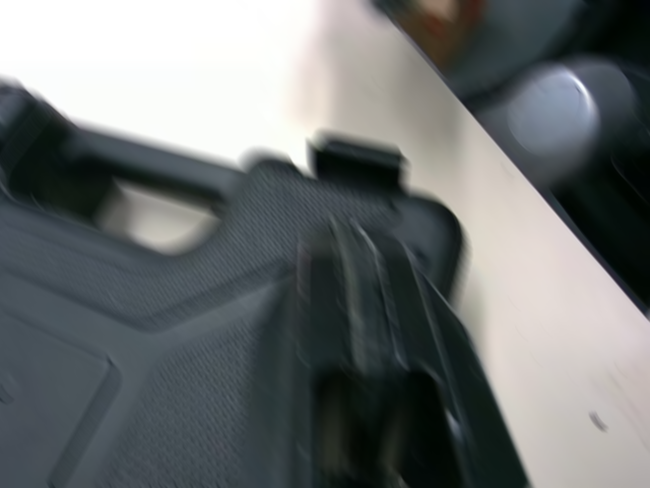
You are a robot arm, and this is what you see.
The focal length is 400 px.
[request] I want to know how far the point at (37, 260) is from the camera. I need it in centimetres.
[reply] 11.9
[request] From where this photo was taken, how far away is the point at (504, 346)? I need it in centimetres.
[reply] 13.6
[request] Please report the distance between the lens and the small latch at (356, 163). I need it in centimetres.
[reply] 12.8
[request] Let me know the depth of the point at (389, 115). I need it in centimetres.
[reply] 19.7
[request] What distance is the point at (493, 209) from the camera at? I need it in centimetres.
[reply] 16.8
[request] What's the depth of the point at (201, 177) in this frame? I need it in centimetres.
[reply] 14.3
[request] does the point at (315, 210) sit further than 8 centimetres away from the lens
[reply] Yes.
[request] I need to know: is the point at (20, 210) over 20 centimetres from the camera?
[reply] No.
